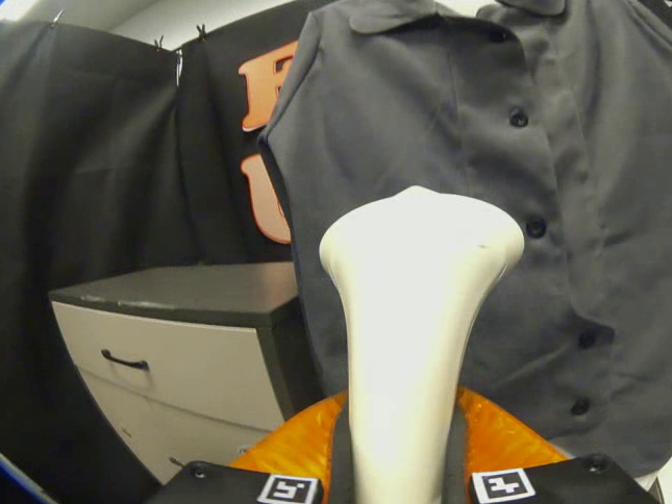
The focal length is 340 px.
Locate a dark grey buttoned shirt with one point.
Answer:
[588,174]

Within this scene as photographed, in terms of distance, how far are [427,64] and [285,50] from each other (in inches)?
36.31

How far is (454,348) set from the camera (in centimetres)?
11.0

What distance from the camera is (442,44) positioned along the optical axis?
238 millimetres

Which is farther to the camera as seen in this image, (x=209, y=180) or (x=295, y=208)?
(x=209, y=180)

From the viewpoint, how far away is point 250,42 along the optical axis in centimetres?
98.6

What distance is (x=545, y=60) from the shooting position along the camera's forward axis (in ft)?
0.668

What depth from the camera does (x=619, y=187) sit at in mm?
185

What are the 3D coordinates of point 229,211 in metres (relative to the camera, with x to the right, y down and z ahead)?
(-0.369, -0.155, 1.130)

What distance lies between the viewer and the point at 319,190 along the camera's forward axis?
27.1cm

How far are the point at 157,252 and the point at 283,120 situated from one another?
36.41 inches

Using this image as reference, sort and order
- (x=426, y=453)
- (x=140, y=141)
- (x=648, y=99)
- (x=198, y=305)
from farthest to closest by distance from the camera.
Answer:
(x=140, y=141)
(x=198, y=305)
(x=648, y=99)
(x=426, y=453)

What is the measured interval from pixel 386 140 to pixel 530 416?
0.966ft

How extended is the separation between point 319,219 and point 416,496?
225 millimetres

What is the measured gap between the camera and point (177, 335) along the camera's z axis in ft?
1.120

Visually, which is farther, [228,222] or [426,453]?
[228,222]

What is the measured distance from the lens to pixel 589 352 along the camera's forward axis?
0.643 ft

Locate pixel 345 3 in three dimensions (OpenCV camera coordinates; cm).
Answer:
(-0.8, -32.5, 29.1)

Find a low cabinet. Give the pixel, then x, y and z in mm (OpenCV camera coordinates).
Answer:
(181, 351), at (-180, 126, 346)

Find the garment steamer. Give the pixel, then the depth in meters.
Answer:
(411,308), 0.113 meters
